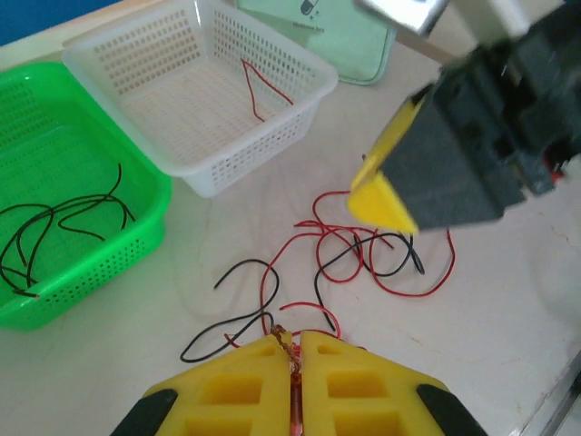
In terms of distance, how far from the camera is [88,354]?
38.0cm

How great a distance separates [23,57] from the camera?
516 millimetres

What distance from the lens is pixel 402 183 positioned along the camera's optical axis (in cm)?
15.8

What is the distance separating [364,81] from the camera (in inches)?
23.73

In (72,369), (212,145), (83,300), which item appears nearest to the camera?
(72,369)

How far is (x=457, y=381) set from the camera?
0.354 meters

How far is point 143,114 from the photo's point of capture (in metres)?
0.582

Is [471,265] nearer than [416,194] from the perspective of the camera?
No

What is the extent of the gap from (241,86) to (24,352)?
48.1 centimetres

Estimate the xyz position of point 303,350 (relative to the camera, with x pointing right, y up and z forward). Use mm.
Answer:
(3, -30, 79)

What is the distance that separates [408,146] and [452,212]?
35 mm

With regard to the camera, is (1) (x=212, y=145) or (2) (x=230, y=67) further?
(2) (x=230, y=67)

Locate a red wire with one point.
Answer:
(262, 289)

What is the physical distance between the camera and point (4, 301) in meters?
0.404

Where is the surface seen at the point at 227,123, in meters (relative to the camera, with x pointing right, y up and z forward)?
(-0.100, 0.149, 0.563)

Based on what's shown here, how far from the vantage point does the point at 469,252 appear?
0.433 metres

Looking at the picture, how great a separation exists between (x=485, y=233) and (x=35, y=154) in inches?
25.69

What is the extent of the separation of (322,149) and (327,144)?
0.012 metres
